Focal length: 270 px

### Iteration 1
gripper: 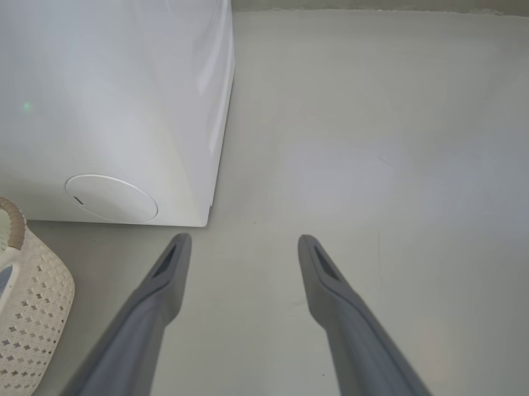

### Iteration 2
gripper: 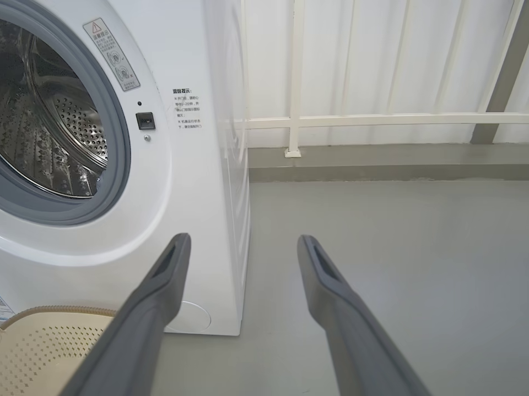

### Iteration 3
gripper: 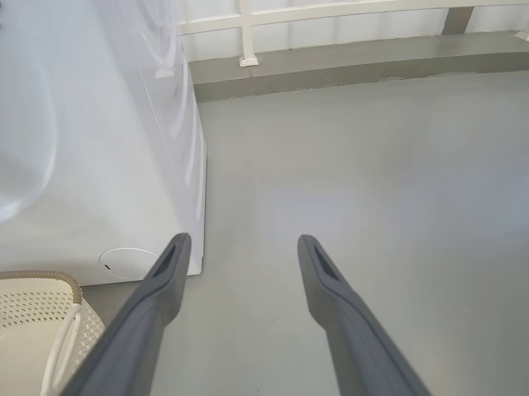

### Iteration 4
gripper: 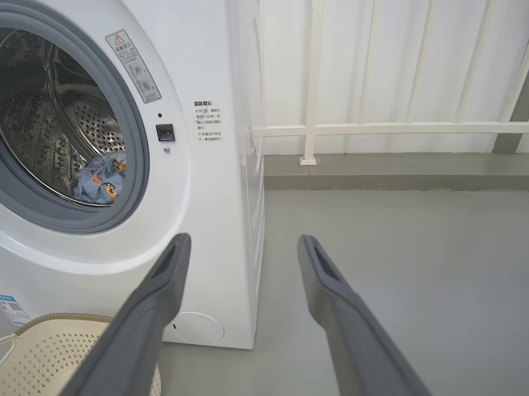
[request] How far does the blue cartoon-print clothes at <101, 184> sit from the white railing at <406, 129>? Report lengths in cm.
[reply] distance from the white railing at <406, 129> to the blue cartoon-print clothes at <101, 184> is roughly 104.5 centimeters
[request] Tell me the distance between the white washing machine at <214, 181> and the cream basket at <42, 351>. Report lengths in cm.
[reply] In the real scene, the white washing machine at <214, 181> and the cream basket at <42, 351> are separated by 48.3 centimeters, point to point.
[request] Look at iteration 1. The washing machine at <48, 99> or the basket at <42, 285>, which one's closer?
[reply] Between the basket at <42, 285> and the washing machine at <48, 99>, the lens is nearest to the washing machine.
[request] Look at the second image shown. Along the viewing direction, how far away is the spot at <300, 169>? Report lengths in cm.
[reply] The camera sees the spot at <300, 169> at a depth of 107.8 centimeters.
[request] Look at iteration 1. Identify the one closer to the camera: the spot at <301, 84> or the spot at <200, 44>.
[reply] The spot at <301, 84> and the spot at <200, 44> differ in depth, and the closer of them is the spot at <200, 44>.
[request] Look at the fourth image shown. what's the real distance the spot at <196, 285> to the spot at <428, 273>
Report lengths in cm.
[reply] The 3D distance between the spot at <196, 285> and the spot at <428, 273> comes to 59.1 centimeters.
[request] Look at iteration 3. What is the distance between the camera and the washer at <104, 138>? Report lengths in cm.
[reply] The washer at <104, 138> sits 25.3 centimeters from the camera.
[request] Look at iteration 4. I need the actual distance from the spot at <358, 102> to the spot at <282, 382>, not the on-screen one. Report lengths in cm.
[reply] The actual distance between the spot at <358, 102> and the spot at <282, 382> is close to 94.1 centimeters.
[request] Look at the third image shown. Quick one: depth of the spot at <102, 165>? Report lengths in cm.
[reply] Looking through the camera, the spot at <102, 165> is about 27.5 centimeters away.
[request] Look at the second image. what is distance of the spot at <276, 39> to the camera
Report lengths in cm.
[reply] The distance from the camera to the spot at <276, 39> is 94.1 centimeters.
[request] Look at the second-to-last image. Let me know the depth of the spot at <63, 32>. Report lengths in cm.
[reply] The range from the camera to the spot at <63, 32> is 18.5 centimeters.
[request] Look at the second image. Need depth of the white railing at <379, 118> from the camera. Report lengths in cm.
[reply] The distance between the lens and the white railing at <379, 118> is 107.7 centimeters.
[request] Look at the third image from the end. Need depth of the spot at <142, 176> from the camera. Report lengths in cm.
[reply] The spot at <142, 176> appears at a camera distance of 36.3 centimeters.
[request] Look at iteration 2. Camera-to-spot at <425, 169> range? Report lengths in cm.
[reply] The range from the camera to the spot at <425, 169> is 112.1 centimeters.
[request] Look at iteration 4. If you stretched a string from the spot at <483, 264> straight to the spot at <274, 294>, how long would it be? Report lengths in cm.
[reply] The straight-line distance between the spot at <483, 264> and the spot at <274, 294> is 54.8 centimeters.
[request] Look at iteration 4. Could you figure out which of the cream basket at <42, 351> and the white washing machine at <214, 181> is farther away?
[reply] Ranking the cream basket at <42, 351> and the white washing machine at <214, 181> by depth, the farther comes out as the cream basket.
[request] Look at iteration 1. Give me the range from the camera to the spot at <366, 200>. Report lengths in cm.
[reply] The camera sees the spot at <366, 200> at a depth of 39.3 centimeters.
